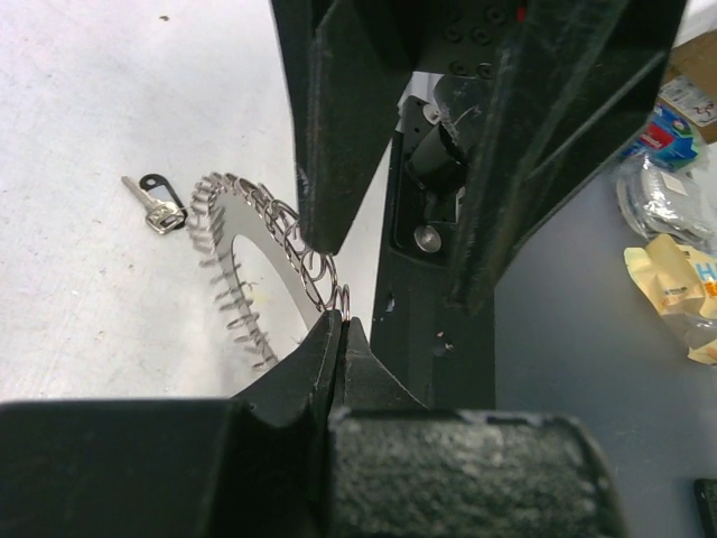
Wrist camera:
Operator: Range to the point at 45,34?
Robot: Estimated at 34 cm.
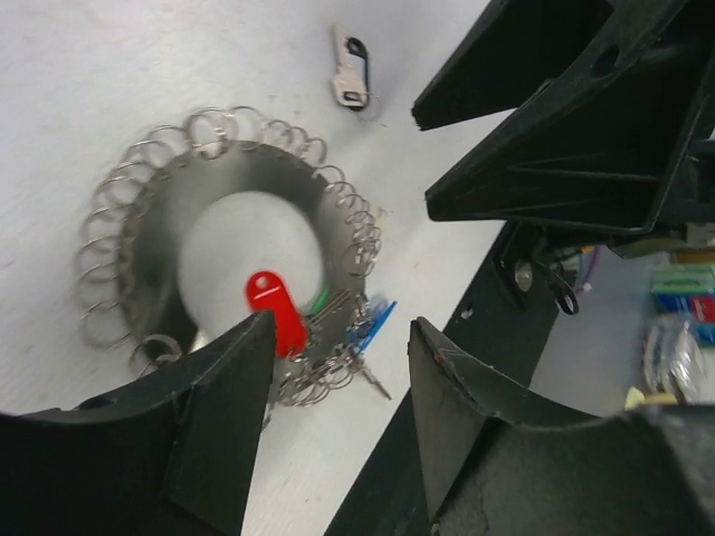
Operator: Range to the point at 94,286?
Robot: Estimated at 19 cm.
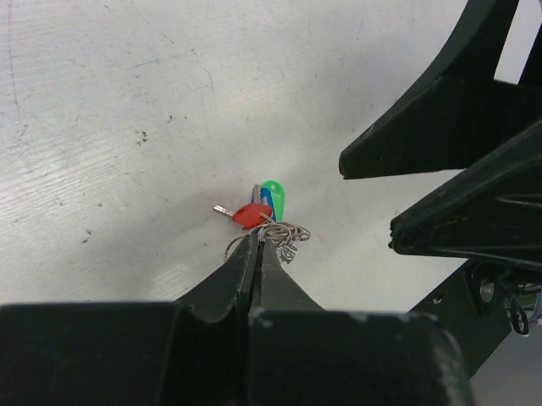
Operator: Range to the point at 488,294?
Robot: Estimated at 41 cm.
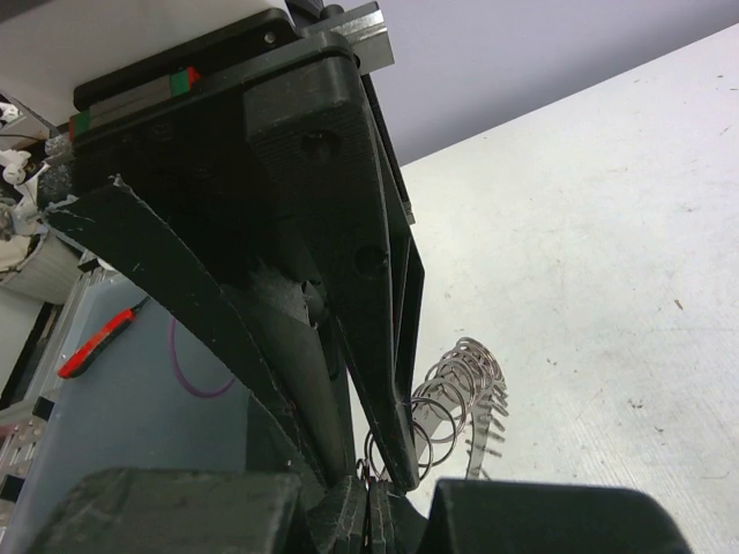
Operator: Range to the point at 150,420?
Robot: Estimated at 60 cm.
